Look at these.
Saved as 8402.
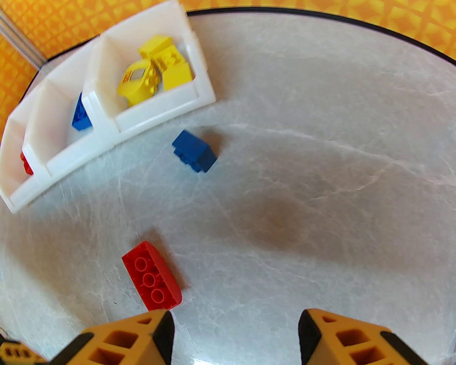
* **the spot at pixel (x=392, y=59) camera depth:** 23.6 cm
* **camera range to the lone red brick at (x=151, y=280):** 19.6 cm
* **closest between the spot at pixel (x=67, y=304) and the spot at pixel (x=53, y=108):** the spot at pixel (x=67, y=304)
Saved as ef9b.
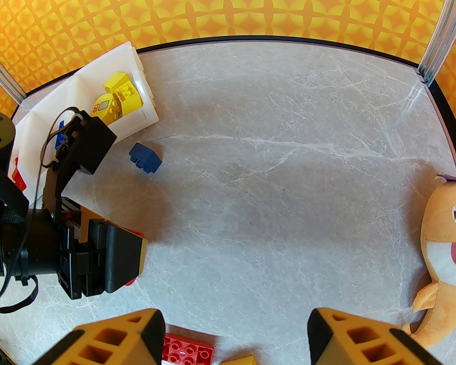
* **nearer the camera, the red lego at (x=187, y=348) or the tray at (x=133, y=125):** the red lego
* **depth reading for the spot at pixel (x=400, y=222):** 24.5 cm
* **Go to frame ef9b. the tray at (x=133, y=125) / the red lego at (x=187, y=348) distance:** 28.6 cm
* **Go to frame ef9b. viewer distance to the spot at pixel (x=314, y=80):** 33.8 cm
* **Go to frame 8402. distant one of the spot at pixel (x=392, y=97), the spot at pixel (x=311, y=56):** the spot at pixel (x=311, y=56)
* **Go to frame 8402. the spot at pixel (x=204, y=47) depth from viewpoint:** 29.1 cm
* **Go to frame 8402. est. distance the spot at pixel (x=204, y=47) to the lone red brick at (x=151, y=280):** 30.5 cm
